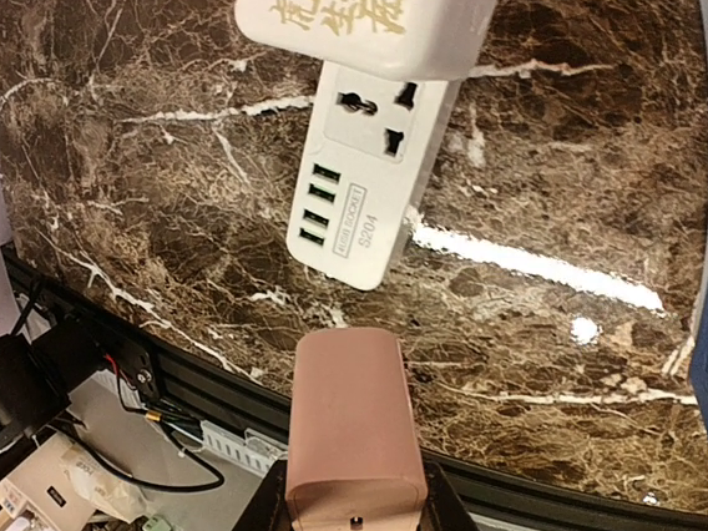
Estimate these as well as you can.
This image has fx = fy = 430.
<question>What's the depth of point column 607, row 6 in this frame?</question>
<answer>12.5 centimetres</answer>
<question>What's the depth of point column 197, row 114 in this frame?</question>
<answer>22.2 centimetres</answer>
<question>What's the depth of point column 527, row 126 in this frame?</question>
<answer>16.1 centimetres</answer>
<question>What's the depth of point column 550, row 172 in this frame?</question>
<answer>16.5 centimetres</answer>
